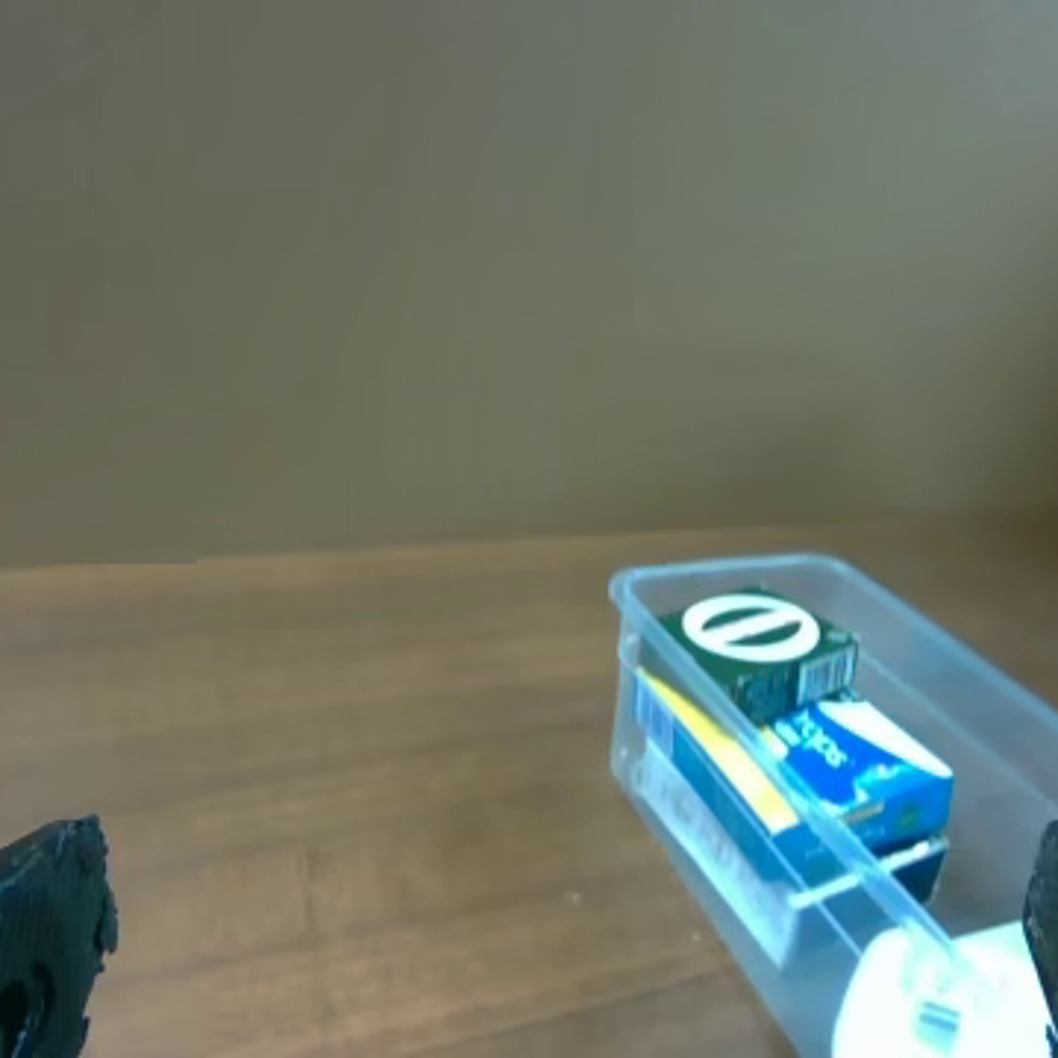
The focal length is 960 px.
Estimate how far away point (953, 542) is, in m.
0.786
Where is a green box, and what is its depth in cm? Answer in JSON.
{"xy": [771, 650], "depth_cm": 38.0}
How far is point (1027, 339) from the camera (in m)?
0.794
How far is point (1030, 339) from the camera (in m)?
0.795
